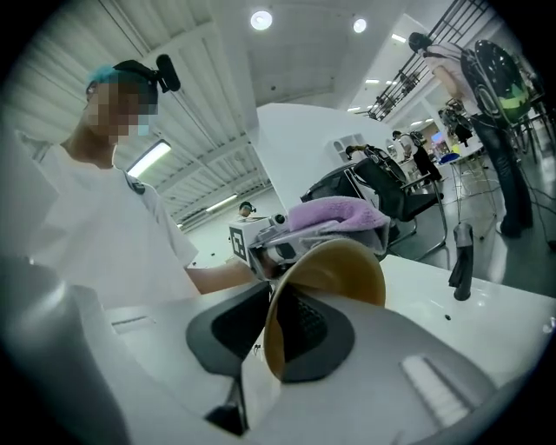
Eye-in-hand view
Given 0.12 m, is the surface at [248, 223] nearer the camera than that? Nope.
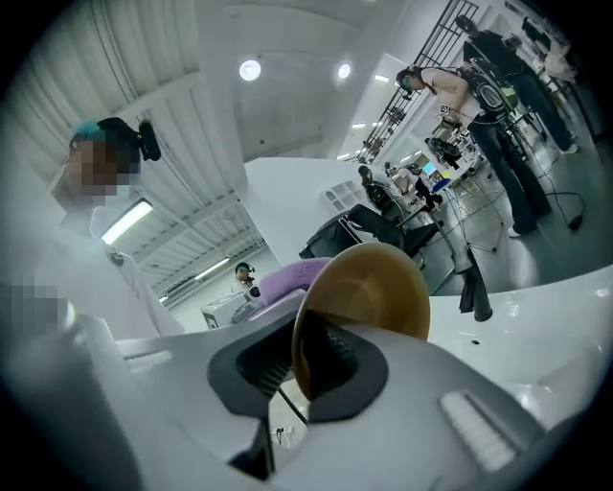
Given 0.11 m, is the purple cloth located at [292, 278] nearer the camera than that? Nope.
